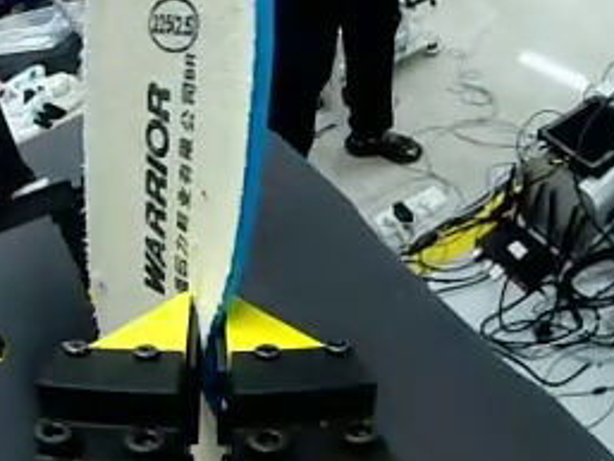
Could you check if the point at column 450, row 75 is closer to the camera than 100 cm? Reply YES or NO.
NO
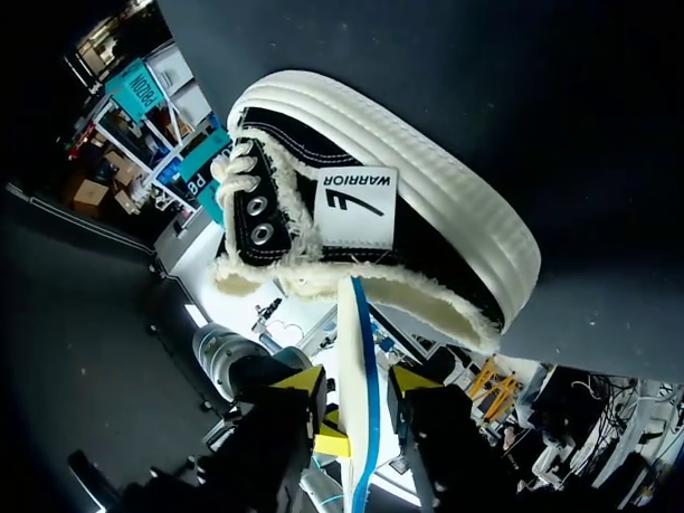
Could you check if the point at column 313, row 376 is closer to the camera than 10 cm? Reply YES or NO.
YES
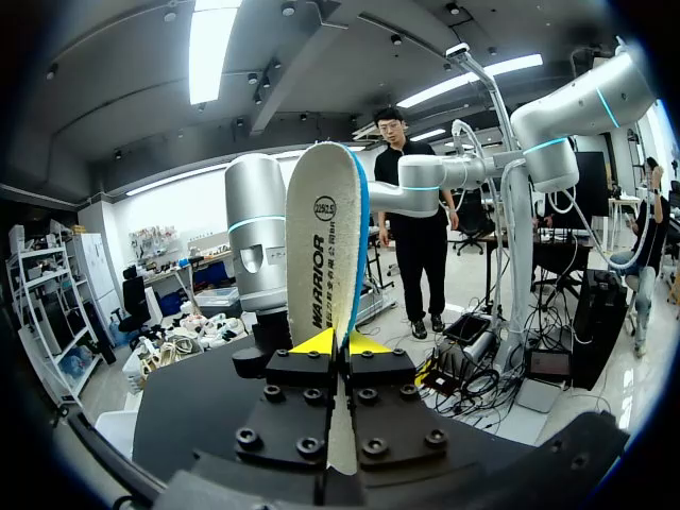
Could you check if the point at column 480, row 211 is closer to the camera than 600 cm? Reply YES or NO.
YES
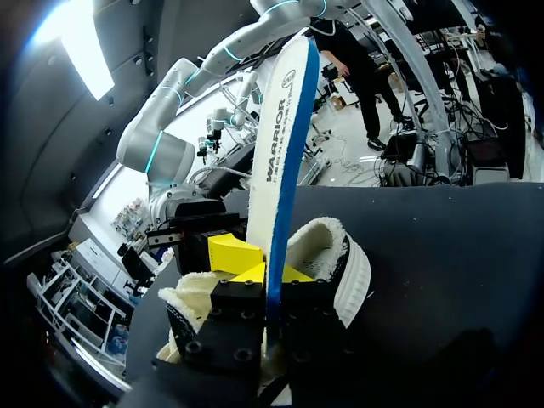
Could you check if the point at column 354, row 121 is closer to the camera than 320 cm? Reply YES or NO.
YES
